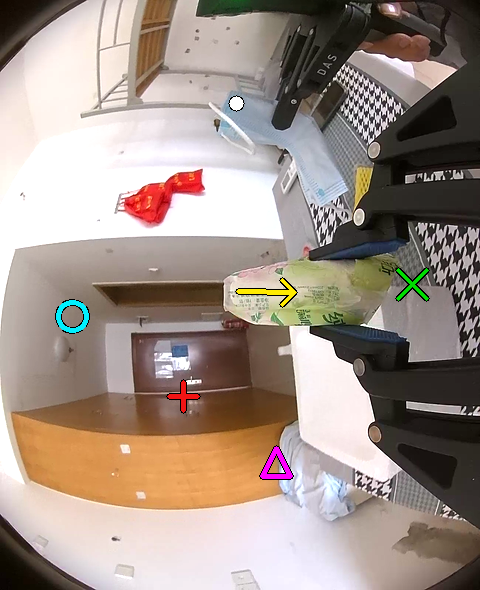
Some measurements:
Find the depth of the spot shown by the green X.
The depth at the spot shown by the green X is 27.9 cm.

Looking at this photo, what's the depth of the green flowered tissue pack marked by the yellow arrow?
The range from the camera to the green flowered tissue pack marked by the yellow arrow is 10.3 cm.

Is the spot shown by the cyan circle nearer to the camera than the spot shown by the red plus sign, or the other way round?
Depth-wise, of the spot shown by the red plus sign and the spot shown by the cyan circle, the nearer is the spot shown by the cyan circle.

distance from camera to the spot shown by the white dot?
Seen from the camera, the spot shown by the white dot lies at a depth of 14.6 cm.

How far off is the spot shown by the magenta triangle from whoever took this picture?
The spot shown by the magenta triangle has a depth from the camera of 120.4 cm.

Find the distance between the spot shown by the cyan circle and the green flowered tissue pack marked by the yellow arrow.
From the spot shown by the cyan circle to the green flowered tissue pack marked by the yellow arrow it is 310.9 cm.

